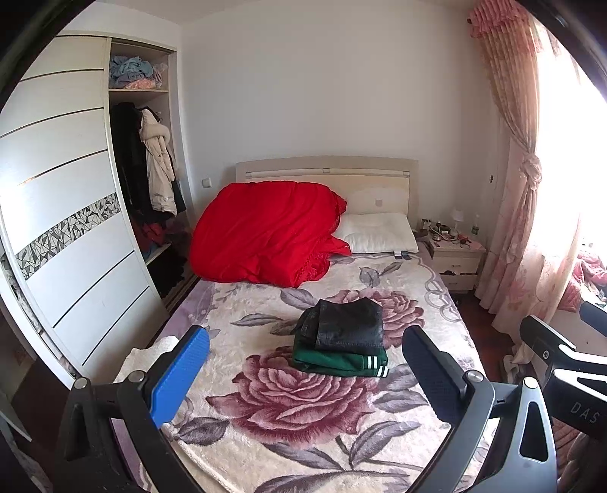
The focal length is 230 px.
Prompt: Find a folded green striped garment and give the pixel. It may not be in the frame, in which case answer "absent".
Response: column 338, row 362

Prompt: What's the length of the vector from the spot at column 138, row 208 to the spot at column 319, row 264? Report lengths in millimetres. Leave out the unit.
Response: 1598

Prompt: How far apart, point to point, are the spot at column 410, row 387 and the spot at column 271, row 451? Report lengths in millimetres. Leave out the unit.
Response: 498

